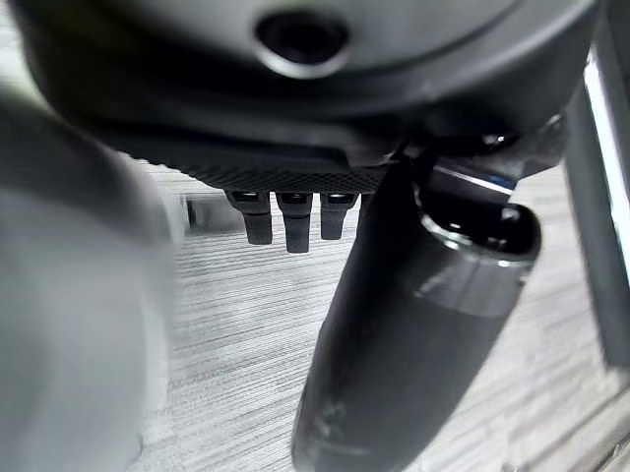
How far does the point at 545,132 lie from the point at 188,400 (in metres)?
0.620

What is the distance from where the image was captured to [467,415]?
0.826m

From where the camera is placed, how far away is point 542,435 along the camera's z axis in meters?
0.980

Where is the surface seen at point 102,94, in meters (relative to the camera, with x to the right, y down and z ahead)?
(-0.039, -0.026, 0.051)

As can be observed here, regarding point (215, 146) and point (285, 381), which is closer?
point (215, 146)

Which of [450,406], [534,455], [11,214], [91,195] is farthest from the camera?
[534,455]

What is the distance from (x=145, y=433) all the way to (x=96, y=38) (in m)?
0.621

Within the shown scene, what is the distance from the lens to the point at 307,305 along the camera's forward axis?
625 mm

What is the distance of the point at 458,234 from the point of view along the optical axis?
58 millimetres

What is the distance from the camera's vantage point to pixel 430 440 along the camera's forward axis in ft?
0.269

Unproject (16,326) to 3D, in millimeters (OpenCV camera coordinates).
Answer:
(-157, 39, 147)

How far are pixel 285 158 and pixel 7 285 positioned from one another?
0.167 meters

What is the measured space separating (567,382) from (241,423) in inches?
44.14

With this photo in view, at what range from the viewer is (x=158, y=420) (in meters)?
0.503

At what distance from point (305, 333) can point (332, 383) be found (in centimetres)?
56.4

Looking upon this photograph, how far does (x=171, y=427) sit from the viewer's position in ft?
1.679

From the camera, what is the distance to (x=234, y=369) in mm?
559

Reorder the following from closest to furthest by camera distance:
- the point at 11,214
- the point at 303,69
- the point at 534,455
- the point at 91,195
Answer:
the point at 303,69 → the point at 11,214 → the point at 91,195 → the point at 534,455

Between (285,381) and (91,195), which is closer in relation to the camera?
(91,195)

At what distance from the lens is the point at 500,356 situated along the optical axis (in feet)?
2.944

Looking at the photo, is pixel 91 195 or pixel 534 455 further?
pixel 534 455

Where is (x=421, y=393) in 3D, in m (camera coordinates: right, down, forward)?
(0.021, 0.034, 0.070)

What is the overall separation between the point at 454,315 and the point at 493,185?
28mm
